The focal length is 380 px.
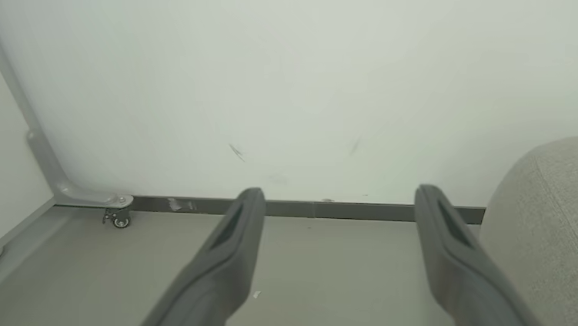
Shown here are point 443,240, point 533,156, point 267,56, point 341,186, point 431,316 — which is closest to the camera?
point 443,240

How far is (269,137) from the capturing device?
80.4cm

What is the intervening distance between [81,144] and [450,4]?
841mm

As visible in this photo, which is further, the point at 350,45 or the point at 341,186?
the point at 341,186

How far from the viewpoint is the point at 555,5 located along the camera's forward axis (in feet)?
1.805

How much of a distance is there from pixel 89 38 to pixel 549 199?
32.57 inches

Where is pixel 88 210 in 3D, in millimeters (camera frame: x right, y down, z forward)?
(-524, 123, 1040)

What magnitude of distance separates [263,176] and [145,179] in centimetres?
30.0

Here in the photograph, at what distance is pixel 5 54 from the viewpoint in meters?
0.850

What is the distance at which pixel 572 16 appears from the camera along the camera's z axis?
0.550 metres

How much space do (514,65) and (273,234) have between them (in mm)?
573

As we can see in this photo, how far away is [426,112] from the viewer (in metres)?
0.691

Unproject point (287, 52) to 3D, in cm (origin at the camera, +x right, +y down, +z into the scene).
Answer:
(0.1, -20.1, 70.1)

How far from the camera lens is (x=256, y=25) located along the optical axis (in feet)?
2.264

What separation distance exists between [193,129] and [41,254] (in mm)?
471

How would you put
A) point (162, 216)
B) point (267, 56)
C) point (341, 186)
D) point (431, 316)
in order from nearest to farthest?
point (431, 316) < point (267, 56) < point (341, 186) < point (162, 216)

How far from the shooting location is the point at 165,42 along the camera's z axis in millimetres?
752

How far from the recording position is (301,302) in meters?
0.687

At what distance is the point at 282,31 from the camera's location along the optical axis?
2.243 feet

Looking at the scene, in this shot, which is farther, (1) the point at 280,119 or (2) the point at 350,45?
(1) the point at 280,119

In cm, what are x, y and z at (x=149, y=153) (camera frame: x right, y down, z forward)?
(-31.4, -2.2, 90.3)

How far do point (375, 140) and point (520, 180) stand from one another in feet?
1.134

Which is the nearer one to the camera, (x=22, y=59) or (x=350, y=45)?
(x=350, y=45)
